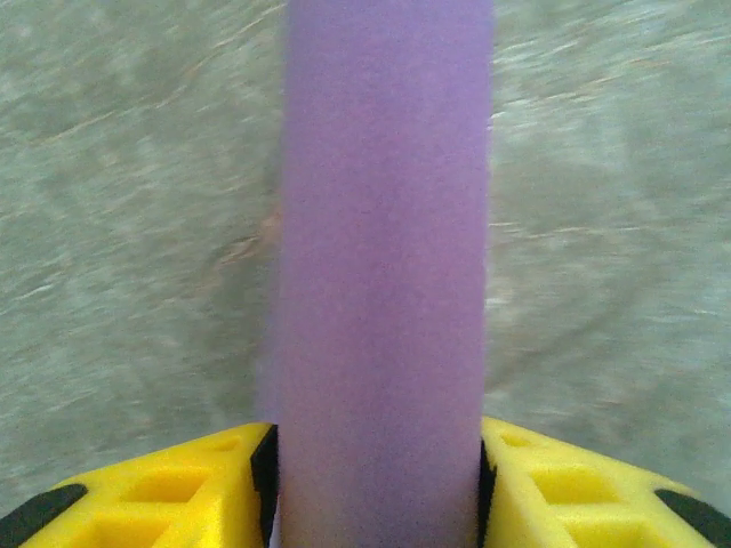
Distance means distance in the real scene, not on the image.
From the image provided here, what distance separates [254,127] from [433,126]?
0.302 feet

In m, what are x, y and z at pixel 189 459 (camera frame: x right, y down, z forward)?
(-0.028, 0.030, 0.074)

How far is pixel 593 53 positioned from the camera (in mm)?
169

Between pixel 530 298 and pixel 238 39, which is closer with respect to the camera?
pixel 238 39

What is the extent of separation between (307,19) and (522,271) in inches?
5.08

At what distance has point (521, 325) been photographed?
0.168 metres

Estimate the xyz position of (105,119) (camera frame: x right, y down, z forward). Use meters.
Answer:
(-0.076, -0.046, 0.132)

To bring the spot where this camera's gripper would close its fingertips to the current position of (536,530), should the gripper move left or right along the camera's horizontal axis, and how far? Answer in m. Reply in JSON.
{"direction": "right", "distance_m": 0.020}

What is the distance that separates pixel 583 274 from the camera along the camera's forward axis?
0.173m

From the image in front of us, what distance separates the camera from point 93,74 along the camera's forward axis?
5.15 inches

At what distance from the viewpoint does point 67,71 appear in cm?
12.9

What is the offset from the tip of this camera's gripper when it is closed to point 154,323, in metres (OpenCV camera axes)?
(-0.065, -0.020, 0.045)

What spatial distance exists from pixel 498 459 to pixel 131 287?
115 mm

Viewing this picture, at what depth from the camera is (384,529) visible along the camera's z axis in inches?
2.76

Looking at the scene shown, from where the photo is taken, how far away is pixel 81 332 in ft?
0.439

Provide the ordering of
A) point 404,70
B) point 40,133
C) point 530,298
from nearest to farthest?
point 404,70 → point 40,133 → point 530,298

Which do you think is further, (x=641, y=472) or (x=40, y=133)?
(x=40, y=133)

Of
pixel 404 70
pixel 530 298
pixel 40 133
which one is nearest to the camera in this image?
pixel 404 70

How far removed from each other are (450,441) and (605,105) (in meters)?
0.157

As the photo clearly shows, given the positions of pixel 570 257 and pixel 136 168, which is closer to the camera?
pixel 136 168

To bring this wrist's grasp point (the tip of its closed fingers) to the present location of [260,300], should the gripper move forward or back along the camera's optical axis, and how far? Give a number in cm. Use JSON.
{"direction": "forward", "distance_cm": 5.2}

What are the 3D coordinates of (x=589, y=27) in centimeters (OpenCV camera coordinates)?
(8.7, -9.3, 16.8)

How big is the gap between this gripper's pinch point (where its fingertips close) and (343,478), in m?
0.025

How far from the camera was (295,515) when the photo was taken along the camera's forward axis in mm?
73

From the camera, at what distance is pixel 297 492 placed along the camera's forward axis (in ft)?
0.237

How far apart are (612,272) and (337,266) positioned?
0.495 feet

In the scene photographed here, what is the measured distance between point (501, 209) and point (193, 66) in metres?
0.113
